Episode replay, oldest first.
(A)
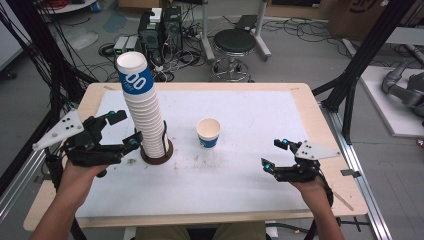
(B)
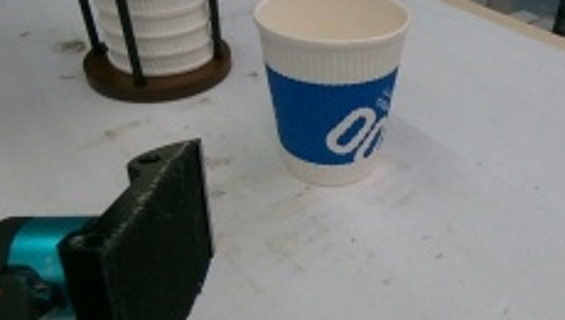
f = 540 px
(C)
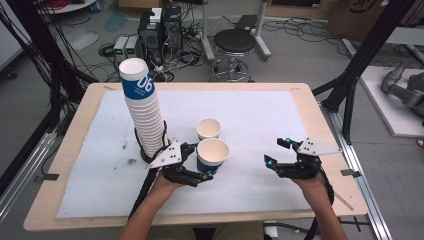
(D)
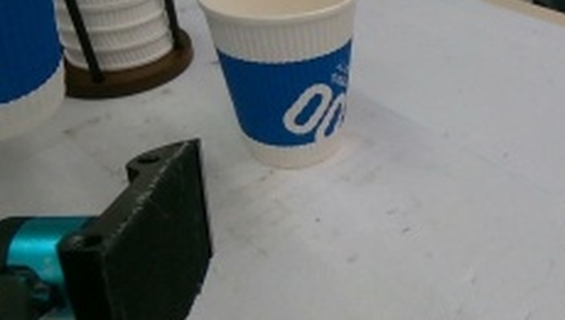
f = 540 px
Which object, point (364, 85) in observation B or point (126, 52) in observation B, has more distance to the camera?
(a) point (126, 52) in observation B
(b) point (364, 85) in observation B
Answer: a
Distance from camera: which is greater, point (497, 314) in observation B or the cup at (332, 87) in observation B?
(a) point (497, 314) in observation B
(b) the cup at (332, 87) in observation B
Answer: b
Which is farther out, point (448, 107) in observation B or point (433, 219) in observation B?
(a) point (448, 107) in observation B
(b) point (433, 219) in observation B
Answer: a
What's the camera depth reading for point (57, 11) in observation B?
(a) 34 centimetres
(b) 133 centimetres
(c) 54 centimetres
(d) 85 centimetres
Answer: c
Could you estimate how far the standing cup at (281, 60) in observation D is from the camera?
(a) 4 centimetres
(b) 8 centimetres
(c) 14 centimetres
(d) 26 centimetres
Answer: d
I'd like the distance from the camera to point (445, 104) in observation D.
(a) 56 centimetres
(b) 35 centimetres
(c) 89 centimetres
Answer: b
